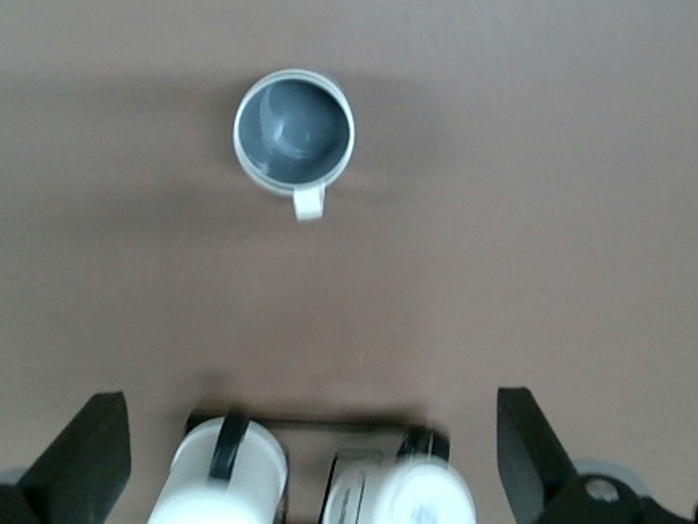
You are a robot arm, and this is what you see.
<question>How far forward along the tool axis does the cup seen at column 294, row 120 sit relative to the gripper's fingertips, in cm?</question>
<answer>Roughly 34.5 cm.</answer>
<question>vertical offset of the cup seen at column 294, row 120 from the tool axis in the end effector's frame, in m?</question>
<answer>Move 0.062 m up.</answer>
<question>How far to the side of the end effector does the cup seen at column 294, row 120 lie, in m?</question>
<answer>Around 0.034 m left.</answer>
